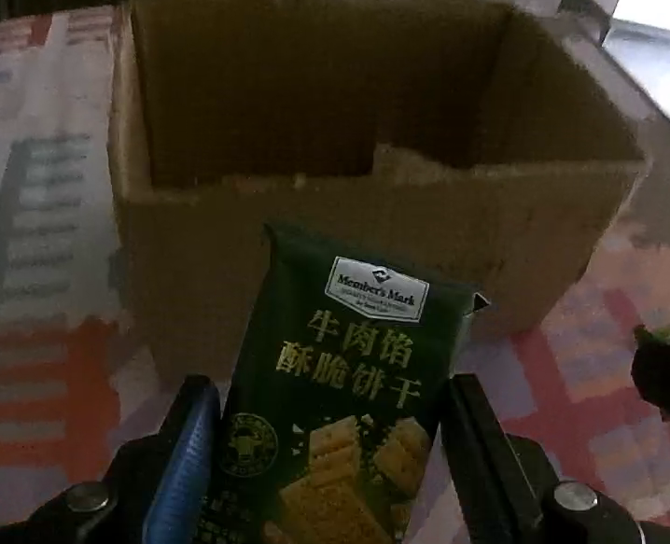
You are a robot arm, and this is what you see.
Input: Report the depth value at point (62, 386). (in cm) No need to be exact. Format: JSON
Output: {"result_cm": 29}
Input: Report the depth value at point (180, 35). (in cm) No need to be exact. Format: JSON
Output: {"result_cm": 28}
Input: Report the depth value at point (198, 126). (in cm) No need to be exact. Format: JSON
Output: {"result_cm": 33}
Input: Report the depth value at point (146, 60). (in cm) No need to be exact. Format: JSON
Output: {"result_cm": 29}
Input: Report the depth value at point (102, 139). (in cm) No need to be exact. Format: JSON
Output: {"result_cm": 42}
